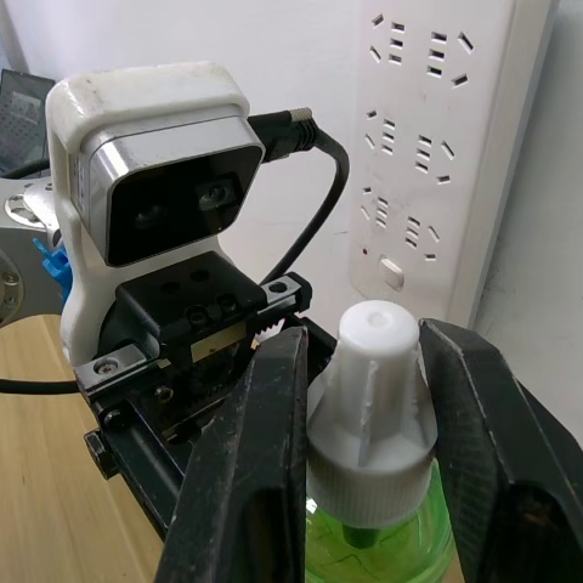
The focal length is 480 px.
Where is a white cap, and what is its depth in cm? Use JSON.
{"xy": [371, 415], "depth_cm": 8.4}
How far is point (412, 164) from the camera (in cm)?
22.7
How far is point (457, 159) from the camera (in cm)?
20.3
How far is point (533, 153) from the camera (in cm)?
21.2
